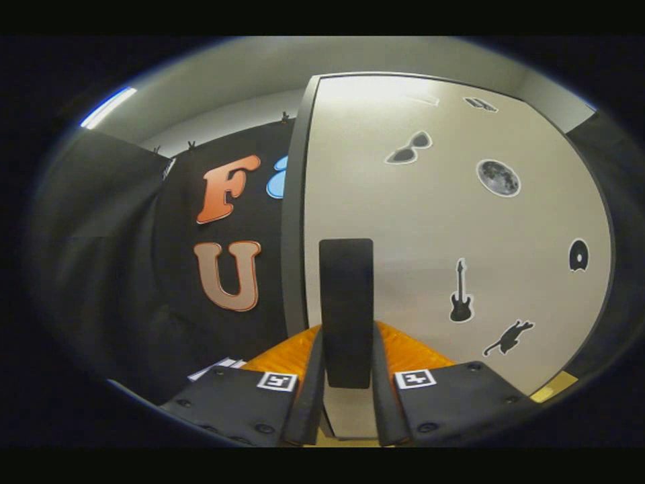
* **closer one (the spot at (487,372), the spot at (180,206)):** The spot at (487,372).
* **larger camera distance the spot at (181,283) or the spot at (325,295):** The spot at (181,283).
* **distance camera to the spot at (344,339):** 4.7 inches.
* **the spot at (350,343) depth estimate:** 4.7 inches.
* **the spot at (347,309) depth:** 4.8 inches.
